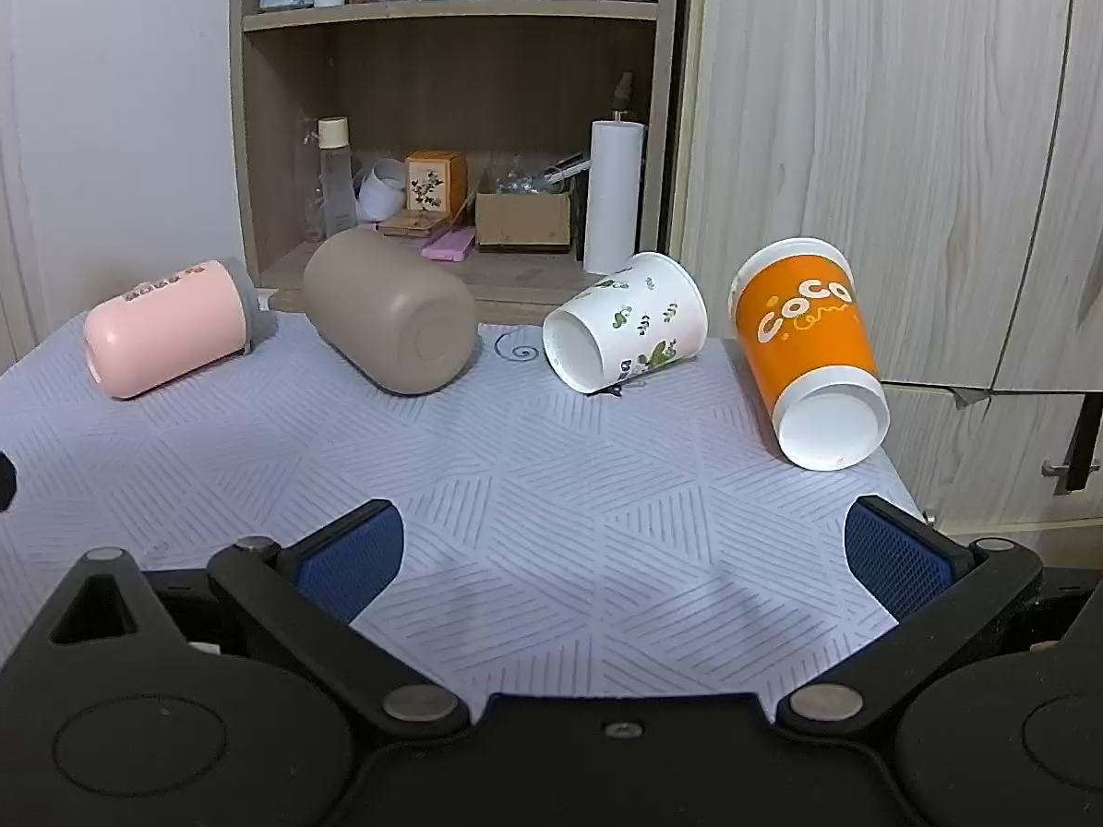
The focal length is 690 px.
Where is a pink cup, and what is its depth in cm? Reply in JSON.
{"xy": [191, 319], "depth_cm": 35.9}
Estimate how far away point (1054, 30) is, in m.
0.535
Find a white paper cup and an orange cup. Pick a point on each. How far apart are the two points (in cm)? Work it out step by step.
White paper cup: at (641, 319), depth ≈ 39.3 cm
Orange cup: at (791, 303), depth ≈ 38.0 cm
Offset across the image ≈ 8.5 cm
Depth offset = 39.3 - 38.0 = 1.3 cm
Straight-line distance = √(offset across the image² + depth offset²) = √(8.5² + 1.3²) = 8.6 cm
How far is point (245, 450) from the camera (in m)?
0.319
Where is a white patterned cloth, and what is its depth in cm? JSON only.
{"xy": [637, 545], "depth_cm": 28.9}
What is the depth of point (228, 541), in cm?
25.9
